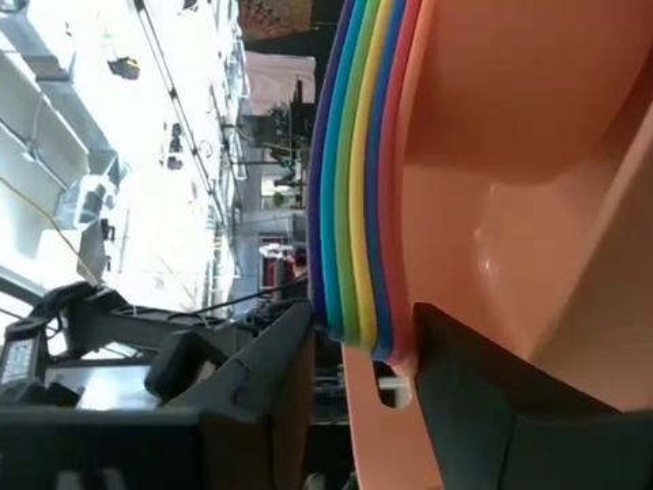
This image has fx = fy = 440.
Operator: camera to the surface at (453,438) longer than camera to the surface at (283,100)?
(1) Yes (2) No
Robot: (2)
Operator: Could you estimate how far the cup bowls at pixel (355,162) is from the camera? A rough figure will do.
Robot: 0.1 m
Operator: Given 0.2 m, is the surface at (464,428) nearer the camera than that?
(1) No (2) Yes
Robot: (2)
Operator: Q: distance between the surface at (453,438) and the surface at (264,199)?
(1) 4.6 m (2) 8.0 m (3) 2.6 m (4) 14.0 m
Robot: (1)
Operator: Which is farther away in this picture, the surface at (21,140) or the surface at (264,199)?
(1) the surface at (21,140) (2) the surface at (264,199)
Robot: (2)
